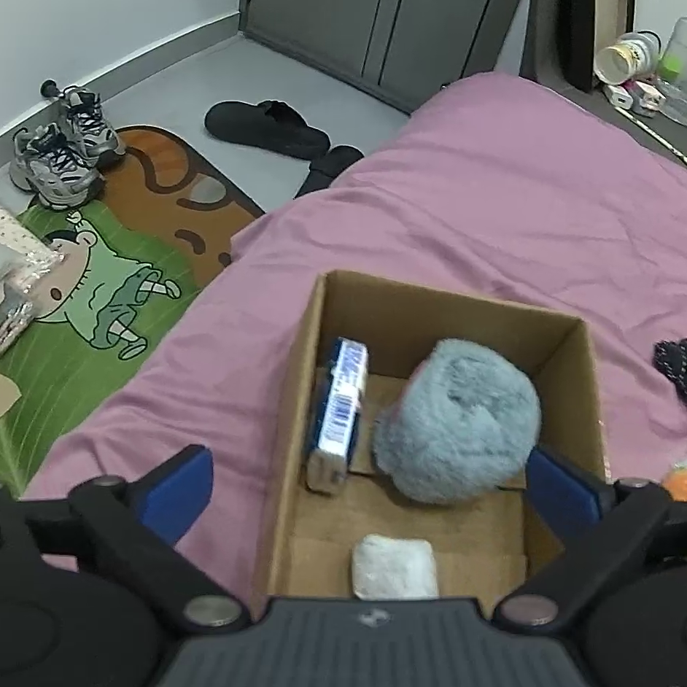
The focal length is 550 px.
**A guess about which side of the fluffy grey-blue plush ball the blue-and-white tissue pack is on turned out incorrect. Which side was guessed, right or left?
(A) left
(B) right**
(B)

**Suppose the image were accidentally flipped horizontally. Would the fluffy grey-blue plush ball then show up to the left or right of the blue-and-white tissue pack?
(A) left
(B) right**
(A)

